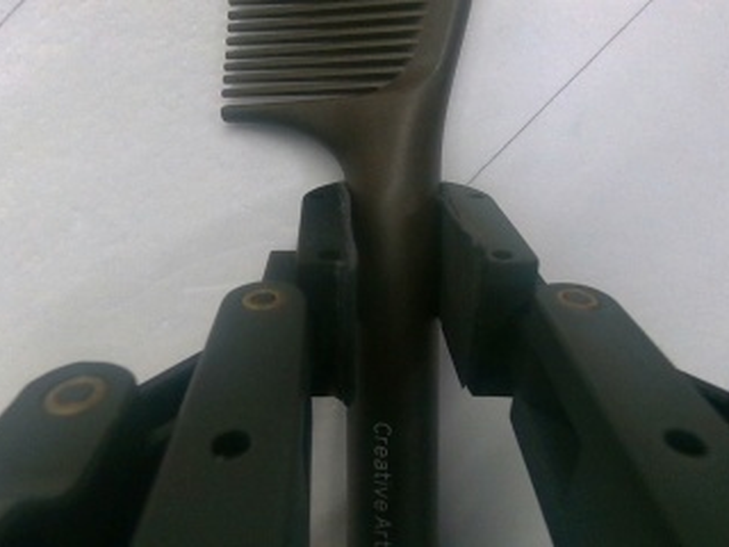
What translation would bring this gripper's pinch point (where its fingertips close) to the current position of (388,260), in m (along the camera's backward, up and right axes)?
(0.018, -0.002, 0.001)

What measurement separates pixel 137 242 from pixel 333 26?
61mm

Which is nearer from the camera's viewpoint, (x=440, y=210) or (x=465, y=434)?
(x=440, y=210)

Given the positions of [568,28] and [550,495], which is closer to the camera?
[550,495]

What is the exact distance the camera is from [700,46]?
10.8 cm

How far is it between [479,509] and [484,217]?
0.071m

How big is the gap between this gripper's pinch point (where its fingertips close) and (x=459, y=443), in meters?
0.048

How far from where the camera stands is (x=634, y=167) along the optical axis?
0.110 metres

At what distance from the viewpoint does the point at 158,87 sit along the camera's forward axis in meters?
0.105

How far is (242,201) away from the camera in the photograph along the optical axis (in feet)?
0.353

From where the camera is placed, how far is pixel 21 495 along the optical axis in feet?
0.155

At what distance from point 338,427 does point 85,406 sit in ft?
0.190

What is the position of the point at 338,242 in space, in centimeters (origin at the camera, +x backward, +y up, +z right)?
(-8.0, 0.5, -0.4)

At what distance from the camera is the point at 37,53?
0.103 metres

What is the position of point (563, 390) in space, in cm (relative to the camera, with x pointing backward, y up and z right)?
(-6.7, -1.6, 2.7)

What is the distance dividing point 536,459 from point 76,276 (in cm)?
9.9

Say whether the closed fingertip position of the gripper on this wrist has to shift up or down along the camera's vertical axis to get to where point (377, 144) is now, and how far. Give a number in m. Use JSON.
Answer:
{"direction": "up", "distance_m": 0.019}

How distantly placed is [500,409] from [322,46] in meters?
0.086

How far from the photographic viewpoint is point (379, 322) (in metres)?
0.091

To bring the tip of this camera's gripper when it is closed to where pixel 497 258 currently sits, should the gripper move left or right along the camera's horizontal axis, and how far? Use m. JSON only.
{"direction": "right", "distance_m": 0.017}

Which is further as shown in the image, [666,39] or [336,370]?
[666,39]

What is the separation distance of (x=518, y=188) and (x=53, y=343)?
0.356 ft

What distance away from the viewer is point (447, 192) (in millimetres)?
94

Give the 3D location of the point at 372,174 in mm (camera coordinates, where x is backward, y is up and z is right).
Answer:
(-90, 18, 1)

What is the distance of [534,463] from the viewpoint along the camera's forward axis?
0.078m
